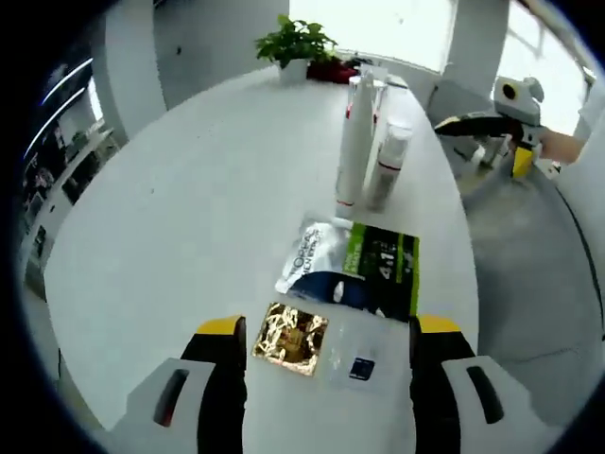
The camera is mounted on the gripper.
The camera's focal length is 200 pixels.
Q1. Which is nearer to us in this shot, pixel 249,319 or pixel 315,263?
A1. pixel 249,319

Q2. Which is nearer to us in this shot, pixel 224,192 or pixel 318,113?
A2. pixel 224,192

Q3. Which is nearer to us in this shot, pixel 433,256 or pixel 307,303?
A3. pixel 307,303

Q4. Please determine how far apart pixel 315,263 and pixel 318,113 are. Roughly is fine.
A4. 46 centimeters

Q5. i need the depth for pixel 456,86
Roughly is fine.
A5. 104 centimeters

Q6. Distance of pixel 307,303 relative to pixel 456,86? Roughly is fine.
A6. 192 centimeters

